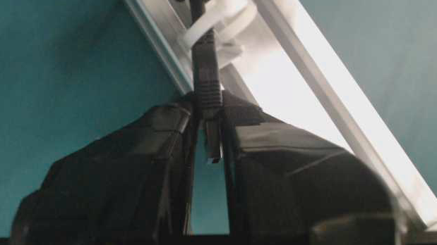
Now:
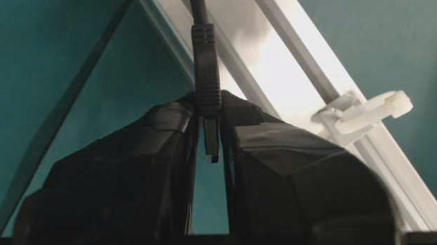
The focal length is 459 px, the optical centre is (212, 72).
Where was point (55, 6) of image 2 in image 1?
[84, 99]
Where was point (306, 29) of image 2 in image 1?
[385, 137]
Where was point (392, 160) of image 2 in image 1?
out of view
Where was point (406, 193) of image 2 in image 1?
out of view
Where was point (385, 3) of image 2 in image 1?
out of view
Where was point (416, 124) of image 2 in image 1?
out of view
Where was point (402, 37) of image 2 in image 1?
out of view
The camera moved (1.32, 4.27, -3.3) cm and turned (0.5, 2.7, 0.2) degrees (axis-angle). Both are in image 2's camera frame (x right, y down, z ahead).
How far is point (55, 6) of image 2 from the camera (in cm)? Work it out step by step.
Match in image 1: (84, 99)
Lens distortion: small
Without the rotation = (84, 99) rotated by (-0.5, -2.7, -0.2) degrees = (60, 104)
Shift in y = 104 - 6 = 98 px
Pixels from centre = 104 - 72 = 32 px
Depth = (focal length * move down - pixels from centre * move ahead) / shift = (459 * 4.27 - 32 * (-3.3)) / 98 = (1959.93 - (-105.6)) / 98 = 2065.53 / 98 = 21.1 cm
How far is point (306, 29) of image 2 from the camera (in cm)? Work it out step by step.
Match in image 1: (385, 137)
Lens distortion: small
Without the rotation = (385, 137) rotated by (-0.5, -2.7, -0.2) degrees = (361, 139)
Shift in y = 139 - 29 = 110 px
Pixels from centre = 139 - 72 = 67 px
Depth = (focal length * move down - pixels from centre * move ahead) / shift = (459 * 4.27 - 67 * (-3.3)) / 110 = (1959.93 - (-221.1)) / 110 = 2181.03 / 110 = 19.8 cm
